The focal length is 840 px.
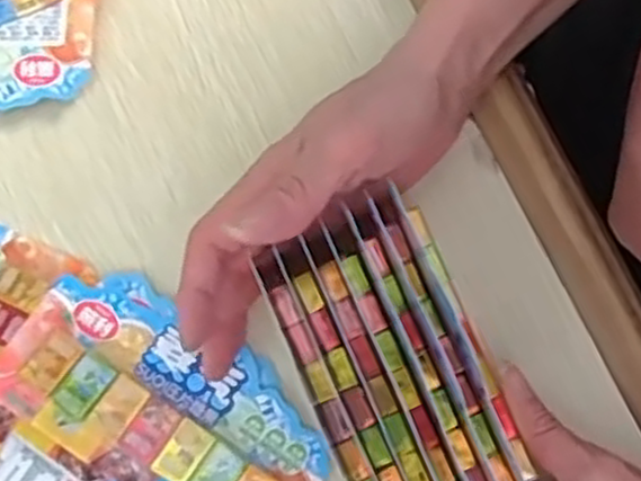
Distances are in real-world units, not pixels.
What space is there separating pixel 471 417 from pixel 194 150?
178mm

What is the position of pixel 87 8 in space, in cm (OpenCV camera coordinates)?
(-11.0, -10.9, 41.6)

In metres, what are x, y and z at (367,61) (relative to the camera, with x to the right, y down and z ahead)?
(0.023, -0.085, 0.409)

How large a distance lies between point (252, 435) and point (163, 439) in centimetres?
3.8

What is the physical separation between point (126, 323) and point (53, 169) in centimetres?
8.6

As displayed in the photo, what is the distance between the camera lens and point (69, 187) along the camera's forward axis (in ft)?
1.327

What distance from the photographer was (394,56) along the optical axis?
0.337 meters

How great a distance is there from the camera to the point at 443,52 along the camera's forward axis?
1.073ft

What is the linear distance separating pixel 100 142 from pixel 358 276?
146 mm

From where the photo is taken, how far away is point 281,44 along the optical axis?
40.8 cm

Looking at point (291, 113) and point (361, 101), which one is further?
point (291, 113)

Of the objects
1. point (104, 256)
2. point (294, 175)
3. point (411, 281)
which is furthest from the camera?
point (104, 256)

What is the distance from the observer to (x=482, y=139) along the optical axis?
0.390 m

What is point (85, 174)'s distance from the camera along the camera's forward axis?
404 mm

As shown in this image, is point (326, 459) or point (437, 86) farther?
point (326, 459)

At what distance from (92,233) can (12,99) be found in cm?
7.4

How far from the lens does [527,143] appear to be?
0.376m

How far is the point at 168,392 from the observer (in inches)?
14.47

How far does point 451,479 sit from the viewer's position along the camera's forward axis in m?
0.324

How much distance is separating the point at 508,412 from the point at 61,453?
0.193 meters

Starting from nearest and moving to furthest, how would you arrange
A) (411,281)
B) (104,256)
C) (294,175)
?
(294,175) < (411,281) < (104,256)

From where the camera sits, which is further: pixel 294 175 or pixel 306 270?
pixel 306 270

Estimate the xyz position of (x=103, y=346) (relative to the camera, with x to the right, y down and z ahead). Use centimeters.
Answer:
(-9.5, 4.7, 37.2)
